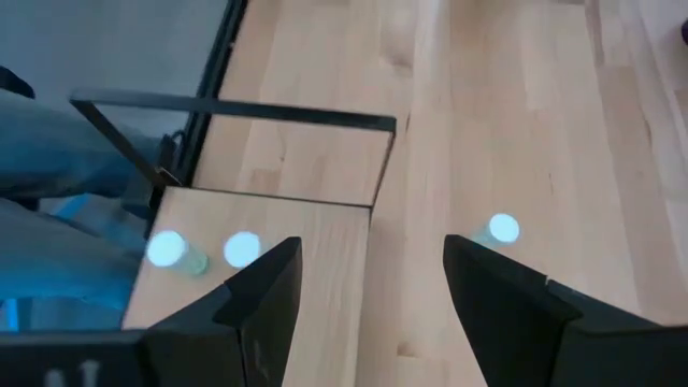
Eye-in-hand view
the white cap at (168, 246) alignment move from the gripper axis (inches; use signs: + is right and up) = -5.4, -2.7
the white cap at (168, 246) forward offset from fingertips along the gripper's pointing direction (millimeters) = 126
